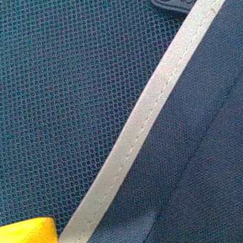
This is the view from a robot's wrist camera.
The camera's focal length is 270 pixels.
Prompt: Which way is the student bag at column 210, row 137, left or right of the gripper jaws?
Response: right

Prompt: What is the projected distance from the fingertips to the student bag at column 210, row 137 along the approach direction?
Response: 0.015m

